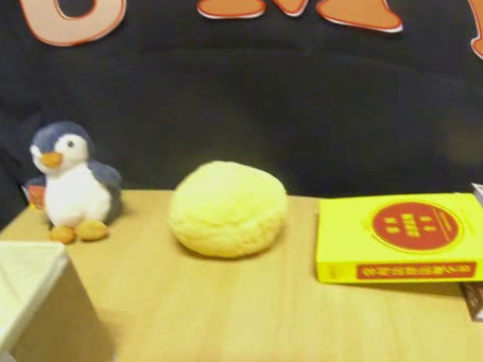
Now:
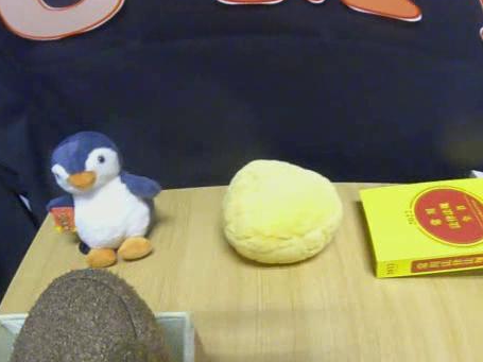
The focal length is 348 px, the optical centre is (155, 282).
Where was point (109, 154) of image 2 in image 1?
[78, 141]
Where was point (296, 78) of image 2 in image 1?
[276, 90]
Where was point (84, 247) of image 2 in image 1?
[50, 226]
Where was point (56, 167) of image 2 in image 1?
[33, 147]
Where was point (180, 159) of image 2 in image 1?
[172, 167]
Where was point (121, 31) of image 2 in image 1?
[121, 42]
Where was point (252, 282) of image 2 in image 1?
[186, 272]
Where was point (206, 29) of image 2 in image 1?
[194, 41]
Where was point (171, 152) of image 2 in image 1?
[166, 160]
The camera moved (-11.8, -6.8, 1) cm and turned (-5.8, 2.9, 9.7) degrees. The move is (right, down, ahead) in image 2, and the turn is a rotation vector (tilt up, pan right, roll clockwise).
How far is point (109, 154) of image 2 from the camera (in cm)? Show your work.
In image 1: (78, 141)
Lens distortion: too large to triangulate
Estimated depth ≈ 43.4 cm
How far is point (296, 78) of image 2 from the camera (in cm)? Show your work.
In image 1: (276, 90)
Lens distortion: too large to triangulate
Estimated depth ≈ 44.5 cm
